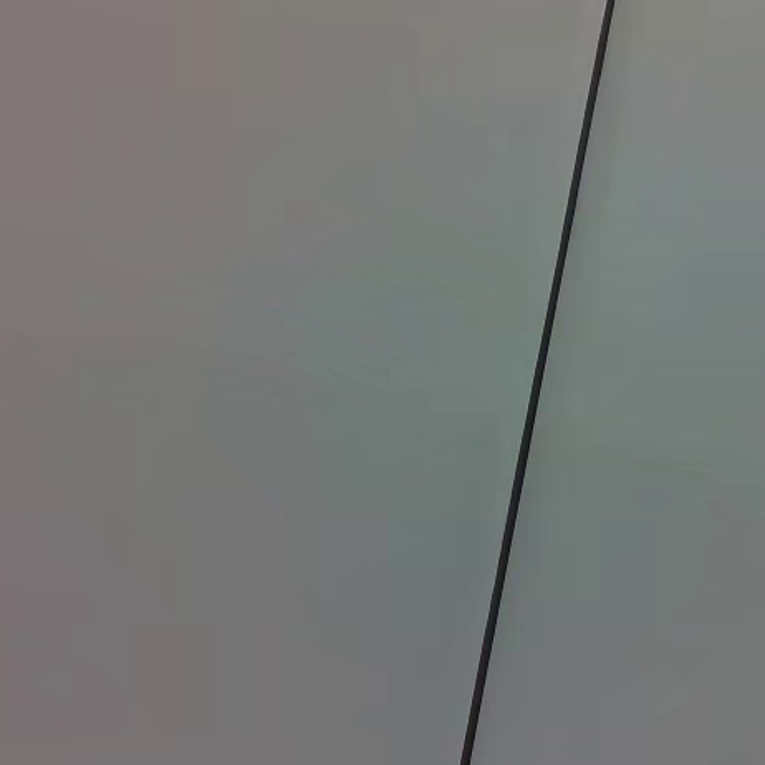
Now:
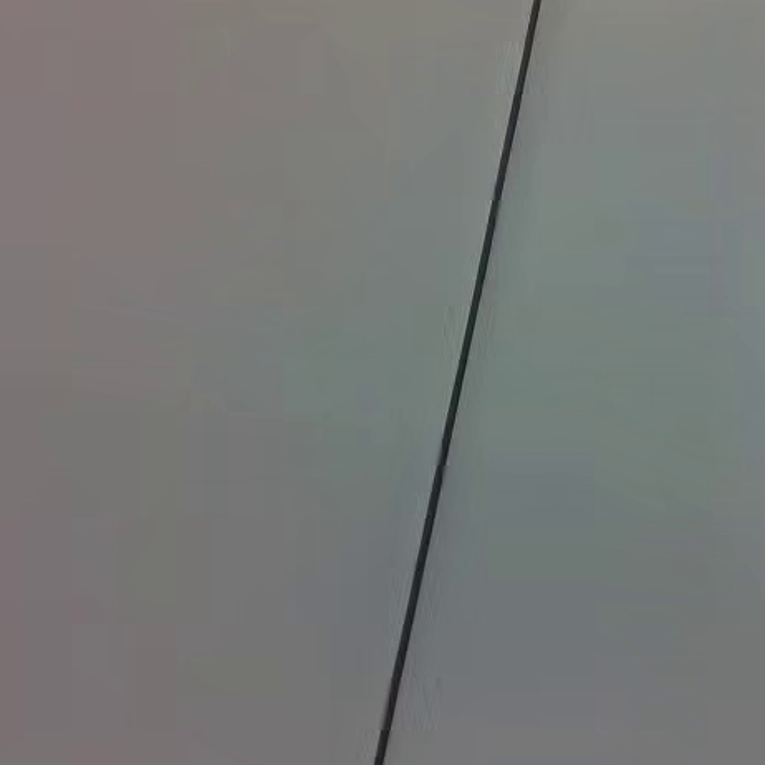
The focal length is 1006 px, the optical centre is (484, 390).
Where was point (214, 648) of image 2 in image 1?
[299, 614]
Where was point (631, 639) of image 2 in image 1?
[738, 609]
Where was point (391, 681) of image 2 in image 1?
[482, 650]
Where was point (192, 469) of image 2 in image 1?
[274, 428]
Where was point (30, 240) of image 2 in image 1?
[104, 191]
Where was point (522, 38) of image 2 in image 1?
out of view
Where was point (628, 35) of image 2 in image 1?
out of view
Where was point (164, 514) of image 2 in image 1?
[246, 474]
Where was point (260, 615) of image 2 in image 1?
[346, 580]
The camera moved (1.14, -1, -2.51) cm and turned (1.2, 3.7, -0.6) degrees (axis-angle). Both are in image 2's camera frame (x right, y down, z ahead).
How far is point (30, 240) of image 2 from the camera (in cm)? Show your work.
Match in image 1: (104, 191)
Lens distortion: small
Corrected for the turn = (104, 191) rotated by (-1.2, -3.7, 0.6) degrees = (32, 203)
Parallax in y = 203 − 240 = -37 px
Pixels from centre = 203 − 390 = -187 px
Depth = (focal length × move down − pixels from centre × move ahead) / parallax = (1006 × (-1) − (-187) × (-2.51)) / (-37) = (-1006 − 469.37) / (-37) = -1475.37 / (-37) = 39.9 cm
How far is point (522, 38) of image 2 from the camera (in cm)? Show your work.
Match in image 1: out of view, so can't triangulate
Estimated depth ≈ 52.2 cm
